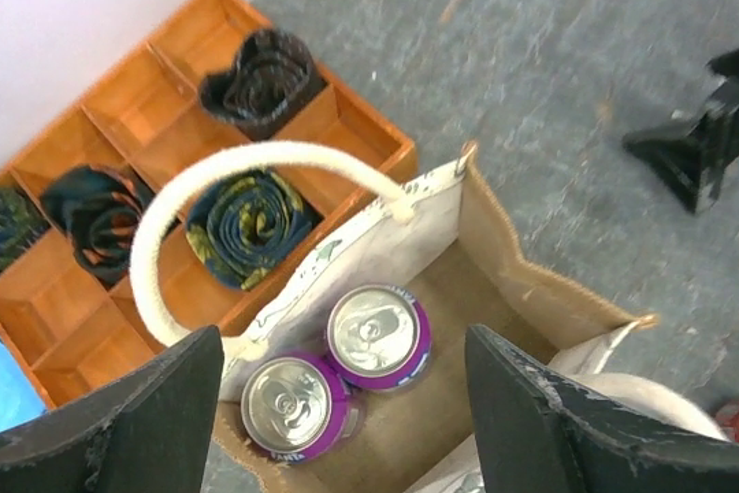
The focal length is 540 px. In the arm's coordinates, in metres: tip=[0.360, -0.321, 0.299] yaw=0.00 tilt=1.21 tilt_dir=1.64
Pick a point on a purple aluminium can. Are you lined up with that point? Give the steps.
Purple aluminium can: at (378, 334)
Spot straight below the gripper: (412, 404)
Offset right in the image ≈ -0.011 m
Offset up in the image ≈ 0.032 m
Image right, in the arm's axes = (cos(yaw), sin(yaw)) = (cos(0.00), sin(0.00)) = (1.000, 0.000)
Image up, in the arm's axes = (-sin(yaw), cos(yaw)) = (0.000, 1.000)
Move = offset right · image right + offset up · image up = -0.011 · (1.000, 0.000) + 0.032 · (0.000, 1.000) = (-0.011, 0.032) m
New position = tip + move = (0.360, -0.321) + (-0.011, 0.032) = (0.349, -0.289) m
Distance to move = √((-0.011)² + 0.032²) = 0.034 m
Lined up (within 0.02 m)? 0.034 ≥ 0.02, so no
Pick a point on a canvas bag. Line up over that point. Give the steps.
Canvas bag: at (437, 236)
Spot straight below the gripper: (412, 404)
Offset right in the image ≈ 0.027 m
Offset up in the image ≈ 0.109 m
Image right, in the arm's axes = (cos(yaw), sin(yaw)) = (cos(0.00), sin(0.00)) = (1.000, 0.000)
Image up, in the arm's axes = (-sin(yaw), cos(yaw)) = (0.000, 1.000)
Move = offset right · image right + offset up · image up = 0.027 · (1.000, 0.000) + 0.109 · (0.000, 1.000) = (0.027, 0.109) m
New position = tip + move = (0.360, -0.321) + (0.027, 0.109) = (0.387, -0.212) m
Distance to move = √(0.027² + 0.109²) = 0.112 m
Already lined up (within 0.02 m)? 0.112 ≥ 0.02, so no
